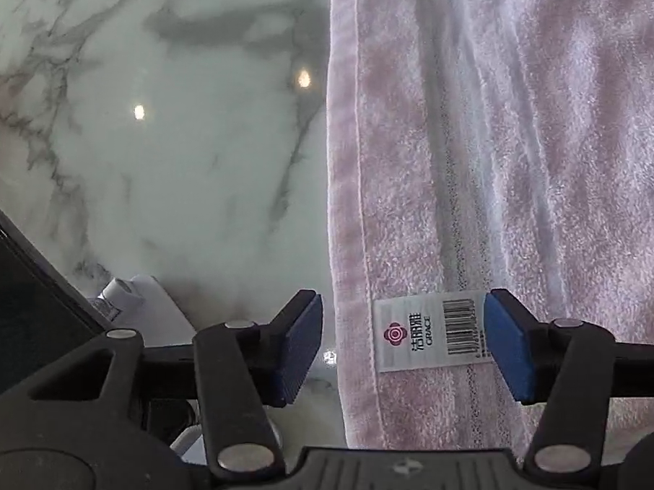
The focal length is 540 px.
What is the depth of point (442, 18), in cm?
26.4
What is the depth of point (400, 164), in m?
0.24
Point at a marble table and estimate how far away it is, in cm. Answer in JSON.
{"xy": [142, 40], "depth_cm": 29.0}
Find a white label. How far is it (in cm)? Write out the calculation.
Pixel: (424, 335)
Endpoints: (428, 293), (434, 368)
Apparent size = √((434 - 428)² + (368 - 293)²) = 75 px
Actual size ≈ 3.0 cm
Distance = focal length · actual size / apparent size = 540 · 3.0 / 75 = 21.6 cm
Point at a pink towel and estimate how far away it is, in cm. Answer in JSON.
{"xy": [645, 97], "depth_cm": 23.2}
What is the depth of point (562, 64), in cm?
24.5
